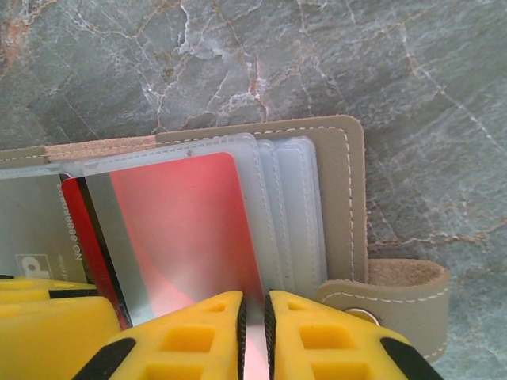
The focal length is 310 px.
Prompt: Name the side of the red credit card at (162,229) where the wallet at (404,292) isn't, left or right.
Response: Left.

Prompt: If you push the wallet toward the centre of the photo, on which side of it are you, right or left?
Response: Right.

